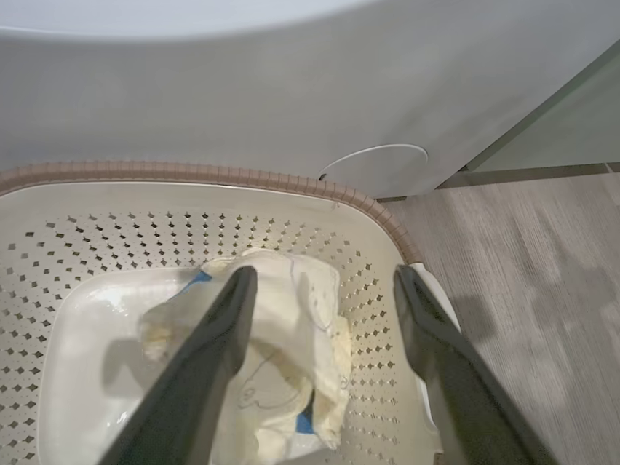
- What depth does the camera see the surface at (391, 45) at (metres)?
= 0.188
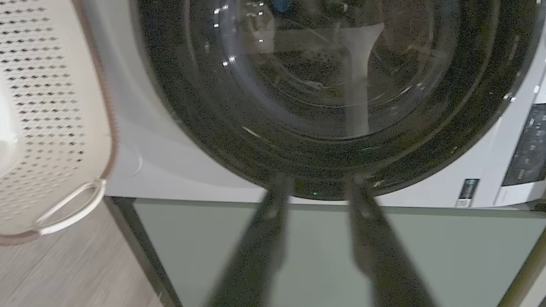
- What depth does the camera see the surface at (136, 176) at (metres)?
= 0.646
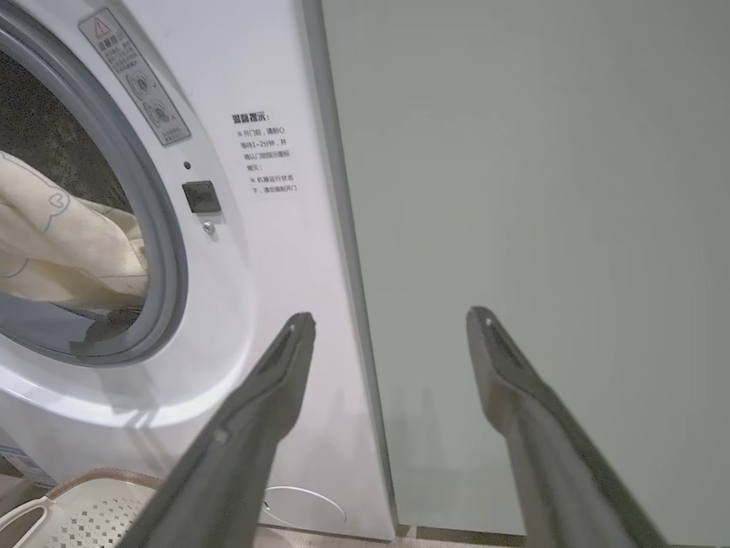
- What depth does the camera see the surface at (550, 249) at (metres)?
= 0.225
